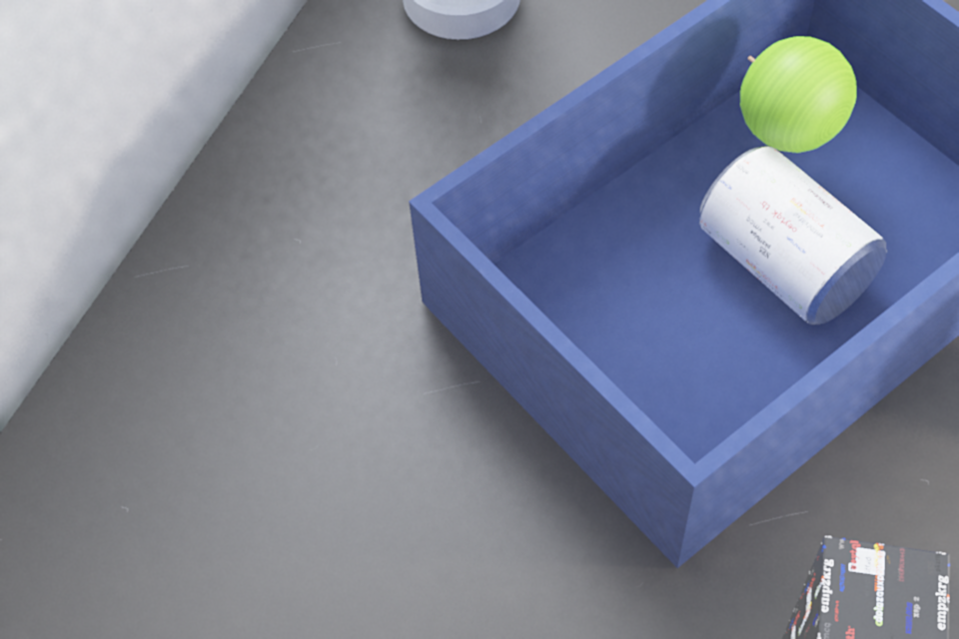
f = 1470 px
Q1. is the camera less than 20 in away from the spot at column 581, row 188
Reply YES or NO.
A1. NO

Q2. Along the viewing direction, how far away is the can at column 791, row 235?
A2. 37.9 in

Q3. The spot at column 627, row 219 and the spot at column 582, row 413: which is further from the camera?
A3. the spot at column 627, row 219

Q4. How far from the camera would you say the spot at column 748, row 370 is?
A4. 39.0 in

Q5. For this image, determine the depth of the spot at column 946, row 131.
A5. 41.8 in

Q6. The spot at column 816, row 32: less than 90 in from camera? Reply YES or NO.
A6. YES

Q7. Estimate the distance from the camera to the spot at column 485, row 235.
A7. 39.6 in

